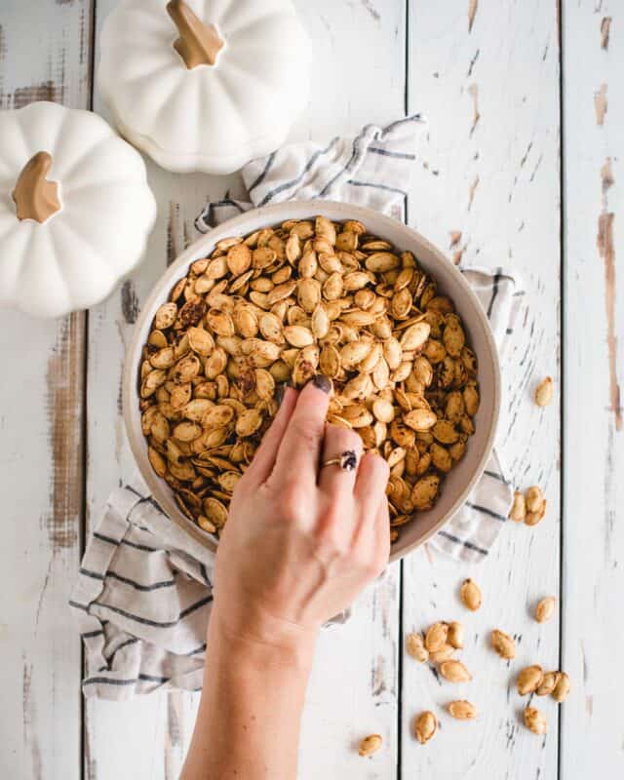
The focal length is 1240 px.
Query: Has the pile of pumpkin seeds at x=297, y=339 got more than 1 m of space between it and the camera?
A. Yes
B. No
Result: B.
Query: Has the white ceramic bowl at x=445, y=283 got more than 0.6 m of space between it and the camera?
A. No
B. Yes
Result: B.
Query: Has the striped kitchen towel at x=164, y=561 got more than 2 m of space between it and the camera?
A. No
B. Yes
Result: A.
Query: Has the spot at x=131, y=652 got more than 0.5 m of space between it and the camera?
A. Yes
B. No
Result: A.
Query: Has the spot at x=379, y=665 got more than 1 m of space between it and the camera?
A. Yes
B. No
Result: B.
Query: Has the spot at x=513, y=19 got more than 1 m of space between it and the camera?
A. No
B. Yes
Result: A.
